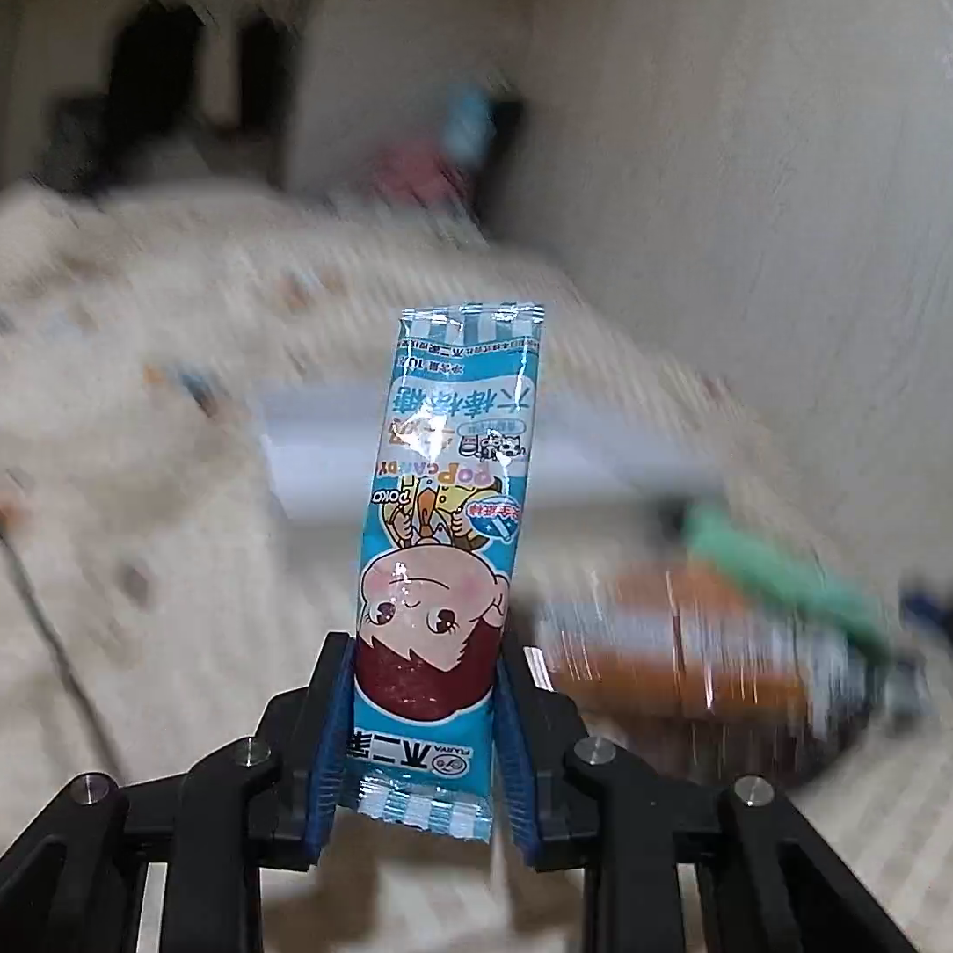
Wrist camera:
estimated width of the blue Pop Candy packet ... 1.3 inches
the blue Pop Candy packet z-depth ... 4.7 inches
